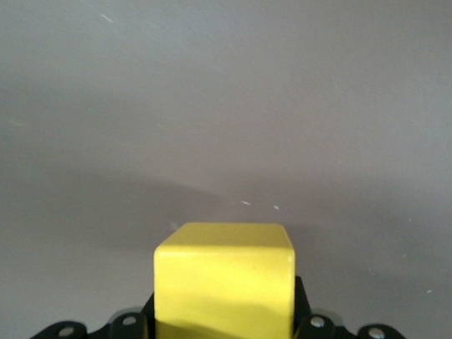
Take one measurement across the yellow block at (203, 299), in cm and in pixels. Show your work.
Physical span: about 5.0 cm
Endpoints: (155, 299), (293, 299)
Apparent span = 293 - 155 = 138 px
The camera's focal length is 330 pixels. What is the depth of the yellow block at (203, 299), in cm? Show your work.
Distance from the camera = focal length * physical span / apparent span = 330 * 5.0 / 138 = 12.0 cm
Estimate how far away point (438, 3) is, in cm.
19.7
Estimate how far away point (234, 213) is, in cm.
22.7
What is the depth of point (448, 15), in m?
0.199
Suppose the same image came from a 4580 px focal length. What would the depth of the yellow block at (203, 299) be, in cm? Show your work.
Distance from the camera = focal length * physical span / apparent span = 4580 * 5.0 / 138 = 165.9 cm
